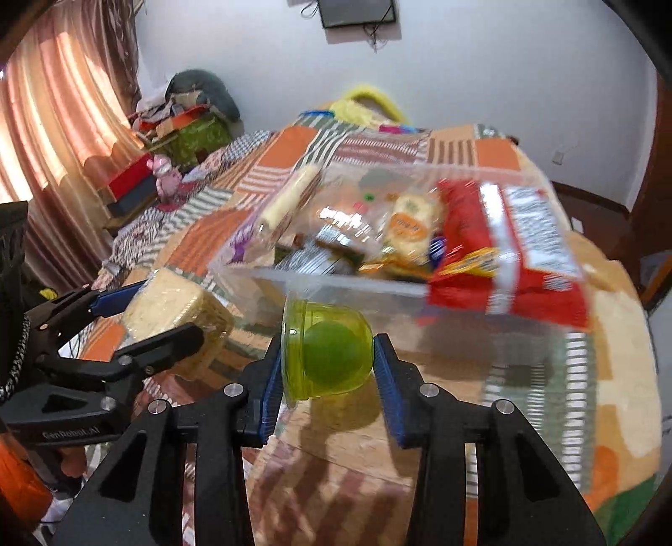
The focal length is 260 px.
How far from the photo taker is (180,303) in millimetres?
120

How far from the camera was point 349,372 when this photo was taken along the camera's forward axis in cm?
9.2

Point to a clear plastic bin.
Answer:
(336, 290)

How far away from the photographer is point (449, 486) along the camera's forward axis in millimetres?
36

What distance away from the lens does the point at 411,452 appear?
0.393ft

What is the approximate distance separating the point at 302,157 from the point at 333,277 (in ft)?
1.780

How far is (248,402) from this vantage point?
0.207 feet

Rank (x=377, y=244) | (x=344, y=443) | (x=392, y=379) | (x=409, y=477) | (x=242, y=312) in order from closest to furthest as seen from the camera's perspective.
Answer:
(x=392, y=379)
(x=409, y=477)
(x=344, y=443)
(x=377, y=244)
(x=242, y=312)

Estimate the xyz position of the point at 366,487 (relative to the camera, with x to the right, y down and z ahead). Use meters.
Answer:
(0.021, 0.118, 0.110)

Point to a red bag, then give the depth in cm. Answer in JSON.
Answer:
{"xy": [517, 248], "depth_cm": 10.1}

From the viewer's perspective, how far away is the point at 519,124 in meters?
0.987

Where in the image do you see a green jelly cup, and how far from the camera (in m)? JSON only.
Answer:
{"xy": [328, 349], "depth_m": 0.089}

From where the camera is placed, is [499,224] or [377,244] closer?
[499,224]

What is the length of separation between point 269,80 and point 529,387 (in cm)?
177.7

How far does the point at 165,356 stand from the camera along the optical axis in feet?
0.324

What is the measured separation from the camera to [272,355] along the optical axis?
0.277ft

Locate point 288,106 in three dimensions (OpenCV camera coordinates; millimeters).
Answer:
(-249, -1085, 1359)

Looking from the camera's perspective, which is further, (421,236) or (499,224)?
(421,236)

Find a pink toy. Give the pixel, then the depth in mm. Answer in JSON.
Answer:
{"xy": [166, 181], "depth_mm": 894}

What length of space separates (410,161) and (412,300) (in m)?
0.473

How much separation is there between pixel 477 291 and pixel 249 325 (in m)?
0.186
